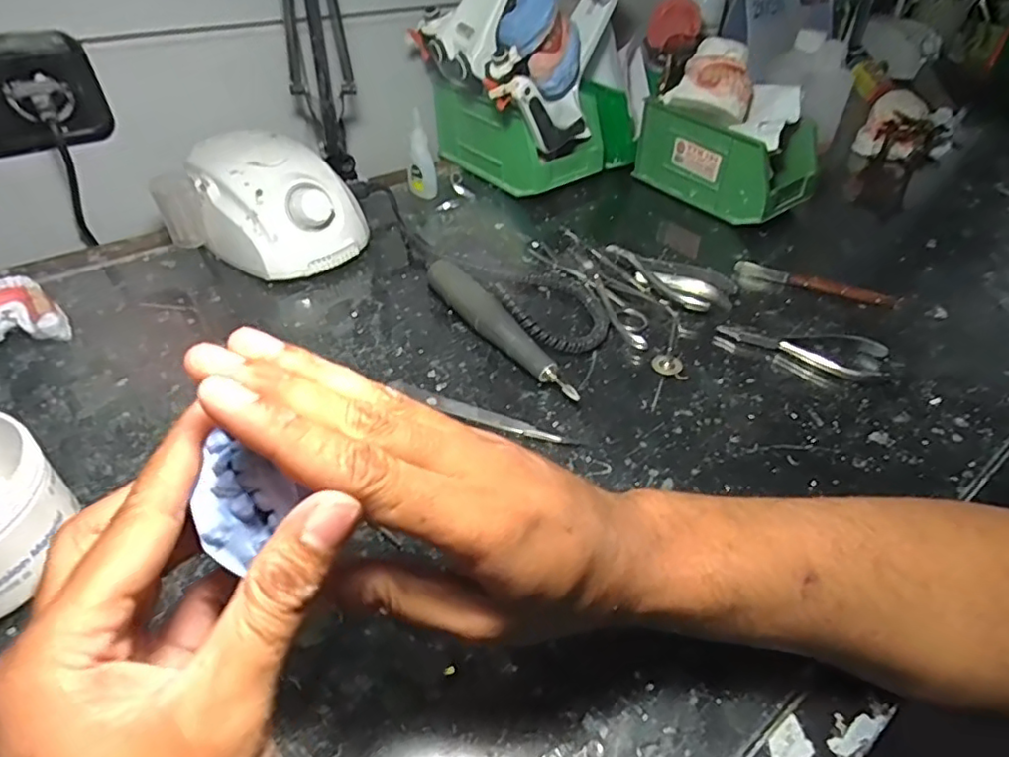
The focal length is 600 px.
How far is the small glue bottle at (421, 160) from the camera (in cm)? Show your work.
Opposite edges: (417, 108), (421, 199)
Physical size across the view ≈ 9.1 cm
Apparent size = sqrt((421 - 417)^2 + (199 - 108)^2) = 91 px
Distance = focal length * physical size / apparent size = 600 * 9.1 / 91 = 60.0 cm
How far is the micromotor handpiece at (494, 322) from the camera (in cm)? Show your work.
Opposite edges: (434, 261), (576, 403)
Physical size across the view ≈ 14.8 cm
Apparent size = sqrt((576 - 434)^2 + (403 - 261)^2) = 201 px
Distance = focal length * physical size / apparent size = 600 * 14.8 / 201 = 44.2 cm
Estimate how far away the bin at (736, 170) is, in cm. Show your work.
Opposite edges: (636, 151), (816, 175)
Physical size across the view ≈ 19.4 cm
Apparent size = sqrt((816 - 636)^2 + (175 - 151)^2) = 182 px
Distance = focal length * physical size / apparent size = 600 * 19.4 / 182 = 64.0 cm
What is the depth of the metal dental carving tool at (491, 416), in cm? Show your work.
Opposite edges: (387, 384), (574, 444)
Physical size across the view ≈ 12.9 cm
Apparent size = sqrt((574 - 387)^2 + (444 - 384)^2) = 196 px
Distance = focal length * physical size / apparent size = 600 * 12.9 / 196 = 39.5 cm
